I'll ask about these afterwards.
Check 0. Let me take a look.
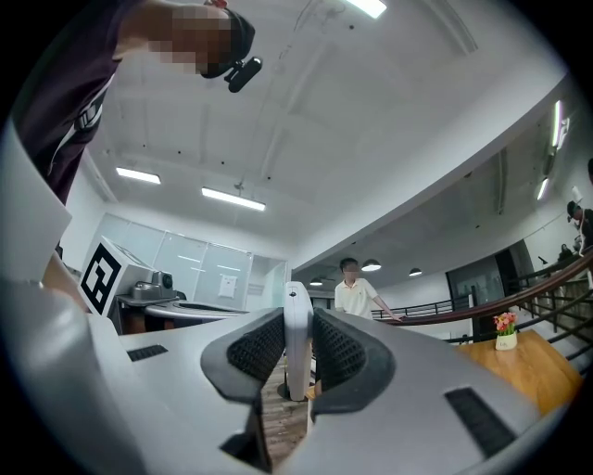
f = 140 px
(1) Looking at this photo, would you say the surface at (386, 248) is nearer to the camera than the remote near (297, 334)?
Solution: nope
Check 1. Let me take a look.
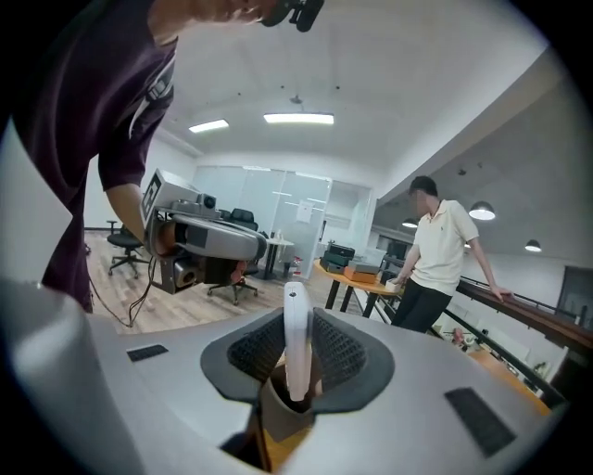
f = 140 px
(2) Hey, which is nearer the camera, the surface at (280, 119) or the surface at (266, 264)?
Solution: the surface at (280, 119)
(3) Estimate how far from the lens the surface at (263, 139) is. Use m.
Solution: 3.61 m
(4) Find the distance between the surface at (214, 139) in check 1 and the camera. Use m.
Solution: 3.85 m
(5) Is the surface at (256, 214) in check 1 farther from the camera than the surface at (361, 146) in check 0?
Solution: yep
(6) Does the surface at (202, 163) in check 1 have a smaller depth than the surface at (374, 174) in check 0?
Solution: nope
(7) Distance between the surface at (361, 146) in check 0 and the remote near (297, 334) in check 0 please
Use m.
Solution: 3.05 m
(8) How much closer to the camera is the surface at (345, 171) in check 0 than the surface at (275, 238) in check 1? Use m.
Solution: 0.61 m
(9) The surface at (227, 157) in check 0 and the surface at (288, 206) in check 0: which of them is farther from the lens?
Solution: the surface at (288, 206) in check 0
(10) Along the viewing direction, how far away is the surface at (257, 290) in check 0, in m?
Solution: 3.75 m
